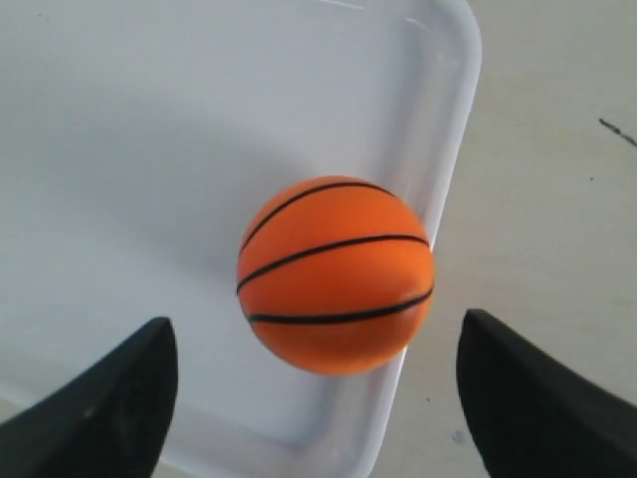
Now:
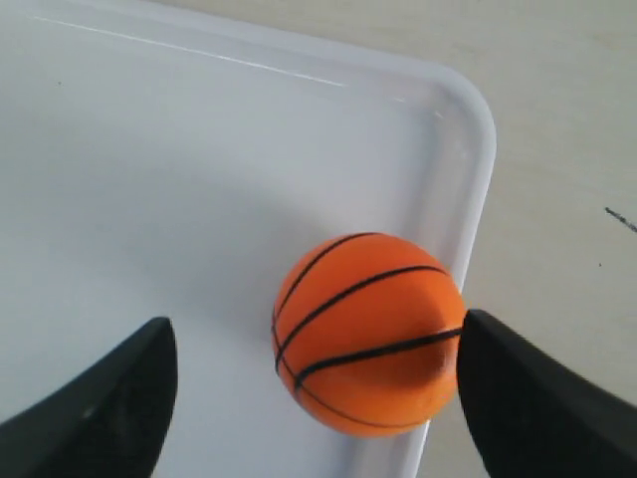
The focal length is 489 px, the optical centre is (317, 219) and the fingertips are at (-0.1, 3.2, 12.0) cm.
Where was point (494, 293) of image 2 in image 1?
[476, 216]
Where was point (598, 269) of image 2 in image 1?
[590, 186]
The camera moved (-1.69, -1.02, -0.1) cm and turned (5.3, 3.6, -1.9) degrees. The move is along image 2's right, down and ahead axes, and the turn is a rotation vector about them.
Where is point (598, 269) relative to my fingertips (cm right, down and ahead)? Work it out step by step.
Same point in image 1: (590, 186)
Lens distortion: small
With the camera's turn undone = (590, 186) rotated by (-5.3, -3.6, 1.9) degrees = (551, 240)
Disparity in x = 551 - 598 = -47 px
Pixels from centre = 551 - 317 = 234 px
Depth = (focal length × move right - pixels from centre × move ahead) / disparity = (489 × (-1.69) - 234 × (-0.1)) / (-47) = (-826.41 - (-23.4)) / (-47) = -803.01 / (-47) = 17.1 cm
Right of the camera = (x - centre x) × depth / focal length = (598 - 317) × 17.1 / 489 = 9.8 cm
Down from the camera = (y - centre y) × depth / focal length = (269 - 219) × 17.1 / 489 = 1.7 cm
From the fingertips = (right, down, depth) - fingertips = (9.8, 1.7, 17.1) - (-0.1, 3.2, 12.0) = (9.9, -1.5, 5.1) cm
Is that point where the fingertips would close? no
